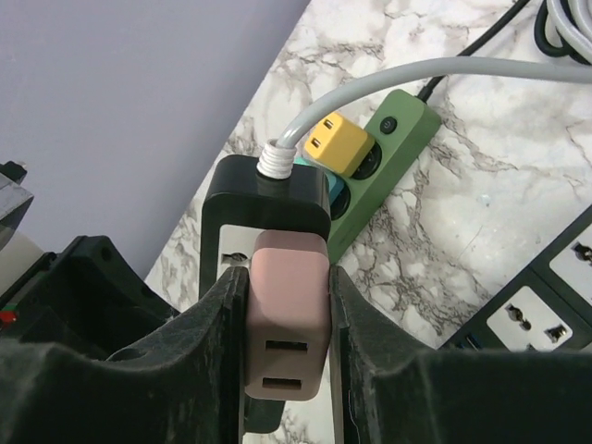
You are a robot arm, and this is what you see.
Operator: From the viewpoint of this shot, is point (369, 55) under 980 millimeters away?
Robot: yep
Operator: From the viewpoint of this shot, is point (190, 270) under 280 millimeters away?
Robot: nope
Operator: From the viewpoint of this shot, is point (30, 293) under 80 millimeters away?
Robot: nope
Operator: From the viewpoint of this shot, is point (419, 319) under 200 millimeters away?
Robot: nope
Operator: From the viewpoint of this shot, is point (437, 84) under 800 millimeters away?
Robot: yep
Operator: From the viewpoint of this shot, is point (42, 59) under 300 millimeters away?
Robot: nope
